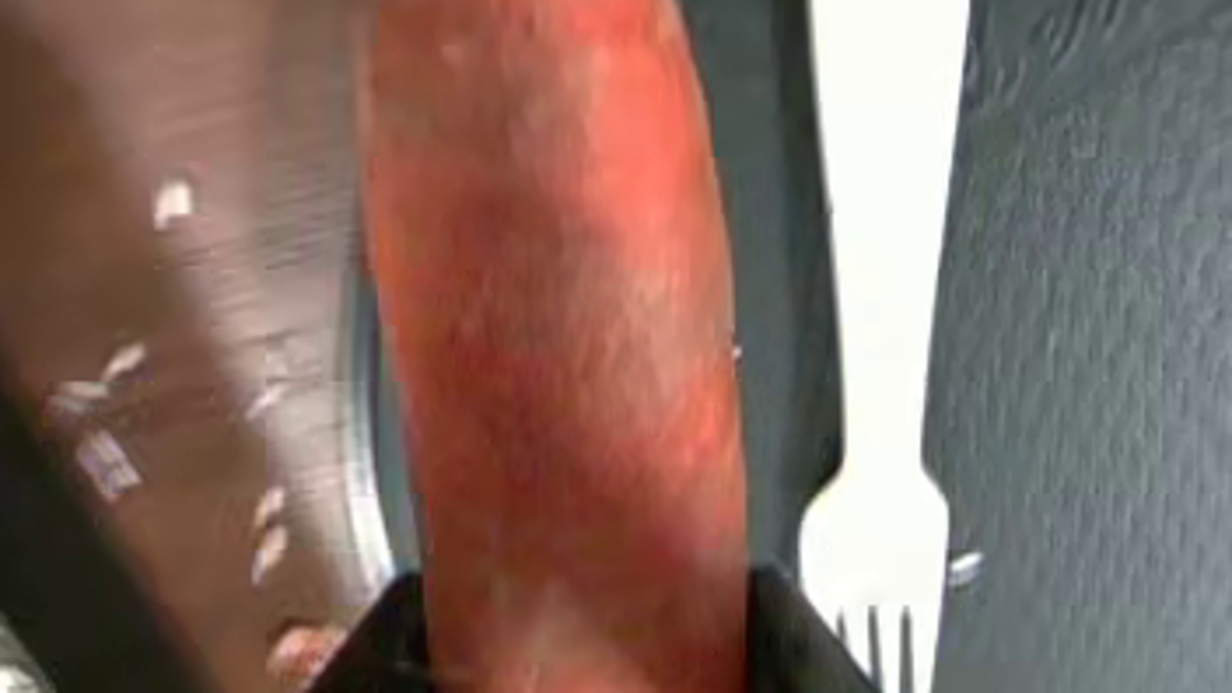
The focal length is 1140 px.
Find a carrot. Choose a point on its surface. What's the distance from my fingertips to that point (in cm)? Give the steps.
Where the fingertips would meet: pixel (592, 631), depth: about 9.5 cm
Carrot: pixel (537, 127), depth: about 7.1 cm
Ahead = object depth - fingertip depth = 7.1 - 9.5 = -2.4 cm
Right of the fingertips: about -0.3 cm
Down from the fingertips: about -4.0 cm
Total distance = sqrt(ahead^2 + right^2 + down^2) = sqrt((-2.4)^2 + (-0.3)^2 + (-4.0)^2) = 4.7 cm
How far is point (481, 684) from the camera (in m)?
0.078
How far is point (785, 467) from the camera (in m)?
0.205
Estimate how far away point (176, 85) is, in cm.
18.3
